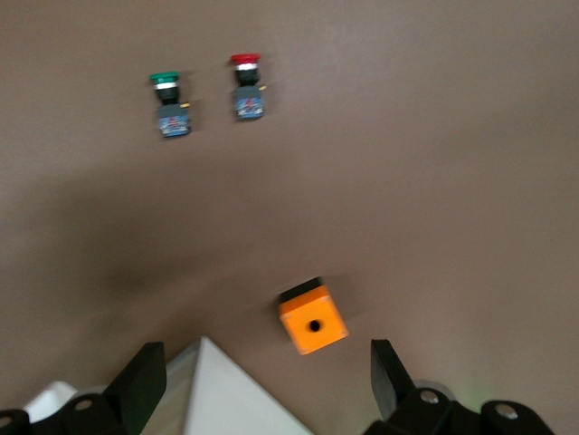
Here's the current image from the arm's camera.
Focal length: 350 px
Where in the image can you see the green-capped button? -> column 169, row 103
Point to the orange box, then give the depth in inches. -> column 312, row 324, 21 inches
Is the surface at column 167, row 44 in excess of 8 inches from the lens? -> yes
